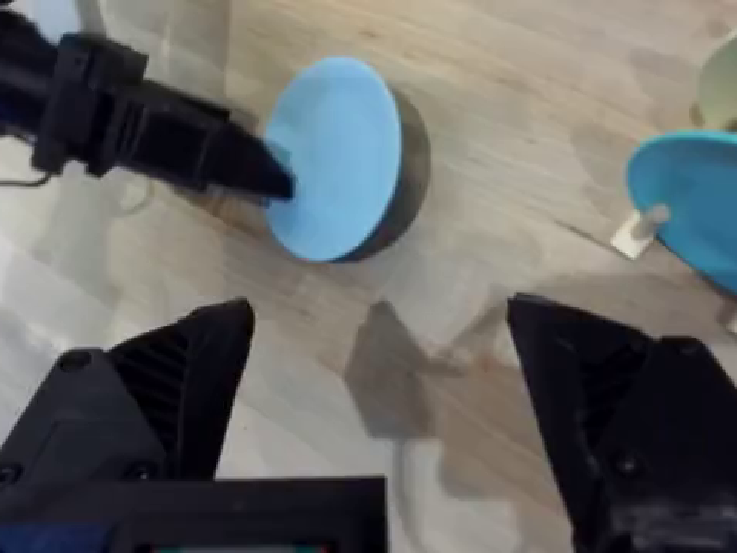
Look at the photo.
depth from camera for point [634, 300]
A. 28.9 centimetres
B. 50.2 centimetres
A
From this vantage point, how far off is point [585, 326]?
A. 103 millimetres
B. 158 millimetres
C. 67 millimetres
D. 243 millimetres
B
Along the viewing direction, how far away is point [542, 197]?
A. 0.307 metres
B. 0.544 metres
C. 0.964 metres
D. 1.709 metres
A
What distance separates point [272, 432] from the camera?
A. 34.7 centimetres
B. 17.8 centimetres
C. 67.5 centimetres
A
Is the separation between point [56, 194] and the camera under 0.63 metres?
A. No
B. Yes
B
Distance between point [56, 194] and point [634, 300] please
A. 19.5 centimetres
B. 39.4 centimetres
B
